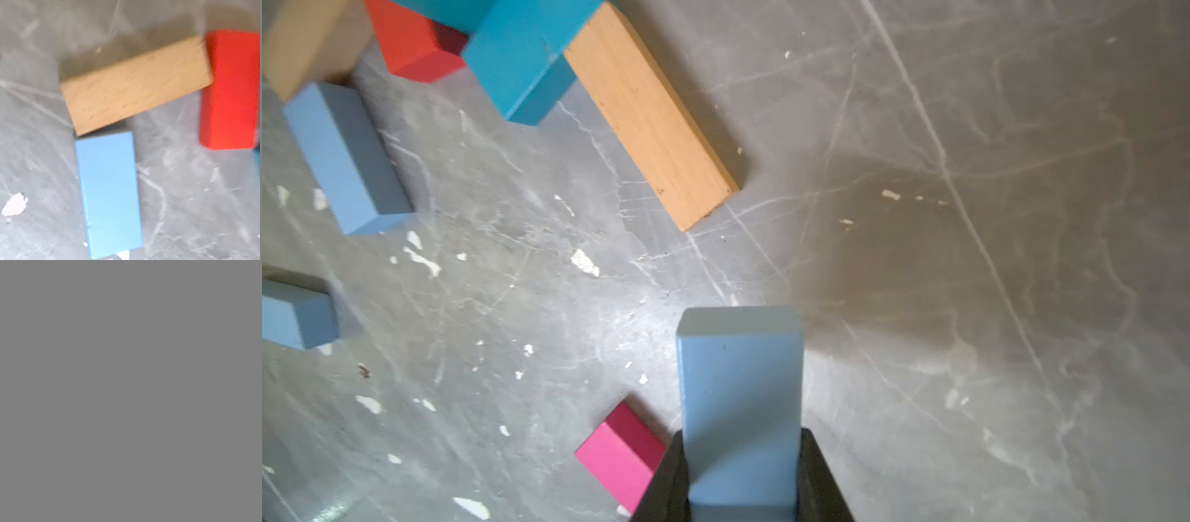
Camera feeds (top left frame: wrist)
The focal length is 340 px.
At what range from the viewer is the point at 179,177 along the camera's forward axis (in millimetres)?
196

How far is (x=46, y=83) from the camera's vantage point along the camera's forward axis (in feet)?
0.56

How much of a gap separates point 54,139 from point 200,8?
102mm

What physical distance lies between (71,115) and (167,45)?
6.3cm

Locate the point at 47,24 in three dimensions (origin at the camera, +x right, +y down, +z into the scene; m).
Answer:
(-0.039, -0.047, 0.165)

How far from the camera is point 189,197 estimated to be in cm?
20.0

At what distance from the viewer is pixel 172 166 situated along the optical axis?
194 millimetres

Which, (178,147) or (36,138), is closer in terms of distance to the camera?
(36,138)

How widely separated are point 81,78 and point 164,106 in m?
0.05

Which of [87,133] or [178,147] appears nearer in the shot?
[87,133]

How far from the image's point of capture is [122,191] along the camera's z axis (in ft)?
0.57

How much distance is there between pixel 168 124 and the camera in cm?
18.9

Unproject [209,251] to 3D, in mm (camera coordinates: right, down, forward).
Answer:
(51, 72, 211)

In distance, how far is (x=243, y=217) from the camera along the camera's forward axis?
0.698ft

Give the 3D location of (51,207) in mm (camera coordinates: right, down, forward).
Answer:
(-41, 38, 181)

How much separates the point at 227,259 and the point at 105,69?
140 millimetres

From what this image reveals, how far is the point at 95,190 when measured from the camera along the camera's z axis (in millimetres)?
170

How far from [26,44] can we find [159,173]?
95 millimetres

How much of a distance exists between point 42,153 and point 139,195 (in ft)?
0.19

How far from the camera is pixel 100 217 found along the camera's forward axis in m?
0.17
